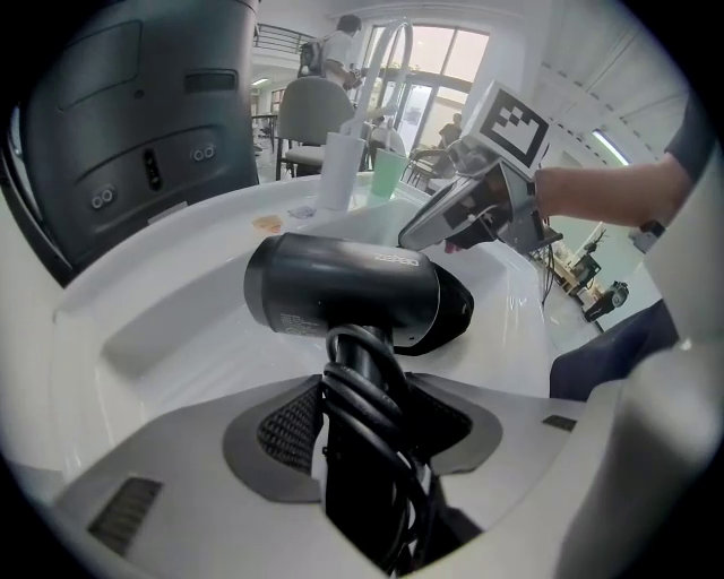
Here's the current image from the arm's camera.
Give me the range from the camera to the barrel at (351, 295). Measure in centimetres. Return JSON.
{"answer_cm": 10.5}
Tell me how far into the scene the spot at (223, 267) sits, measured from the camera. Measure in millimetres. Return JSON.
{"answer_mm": 151}
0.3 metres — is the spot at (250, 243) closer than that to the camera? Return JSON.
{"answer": true}
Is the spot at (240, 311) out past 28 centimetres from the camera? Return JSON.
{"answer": false}
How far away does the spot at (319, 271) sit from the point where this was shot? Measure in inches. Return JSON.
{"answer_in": 4.1}
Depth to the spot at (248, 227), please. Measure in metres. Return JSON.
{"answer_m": 0.190}
